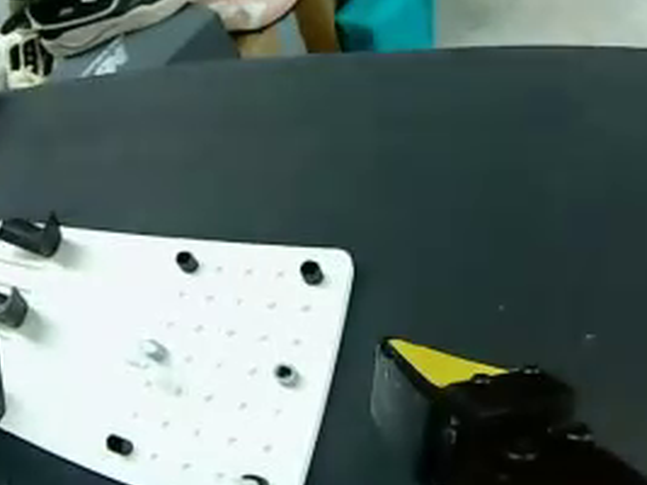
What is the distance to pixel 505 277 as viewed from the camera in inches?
10.96

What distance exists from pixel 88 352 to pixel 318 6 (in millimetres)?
1002

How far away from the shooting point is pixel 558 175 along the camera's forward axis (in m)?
0.30

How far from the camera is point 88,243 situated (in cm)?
34.0

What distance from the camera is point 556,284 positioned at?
26.9cm

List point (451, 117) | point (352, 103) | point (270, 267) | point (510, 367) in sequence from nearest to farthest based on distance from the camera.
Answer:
point (510, 367) → point (270, 267) → point (451, 117) → point (352, 103)

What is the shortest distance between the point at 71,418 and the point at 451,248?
0.25 metres

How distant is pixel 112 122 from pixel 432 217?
294 mm

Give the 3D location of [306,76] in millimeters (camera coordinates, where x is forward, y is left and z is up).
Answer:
(400, 11, 133)

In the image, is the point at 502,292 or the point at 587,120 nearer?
the point at 502,292

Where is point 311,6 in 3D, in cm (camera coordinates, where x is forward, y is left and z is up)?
(106.5, 1.0, 52.5)

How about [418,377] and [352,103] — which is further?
[352,103]

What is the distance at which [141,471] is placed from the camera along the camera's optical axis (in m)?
0.25

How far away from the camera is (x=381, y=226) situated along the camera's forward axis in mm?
312

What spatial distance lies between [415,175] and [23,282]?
0.953ft

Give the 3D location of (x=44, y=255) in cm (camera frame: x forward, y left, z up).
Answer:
(33.1, 19.9, -1.5)

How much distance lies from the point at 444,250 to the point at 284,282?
0.311ft

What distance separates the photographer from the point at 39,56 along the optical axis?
81.9 cm

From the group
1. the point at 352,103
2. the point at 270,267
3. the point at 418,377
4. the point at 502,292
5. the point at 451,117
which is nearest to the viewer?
the point at 418,377

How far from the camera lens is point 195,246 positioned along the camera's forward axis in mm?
321

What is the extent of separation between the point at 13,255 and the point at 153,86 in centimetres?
20.4

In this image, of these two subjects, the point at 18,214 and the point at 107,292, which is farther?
the point at 18,214

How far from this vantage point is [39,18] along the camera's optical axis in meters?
0.66
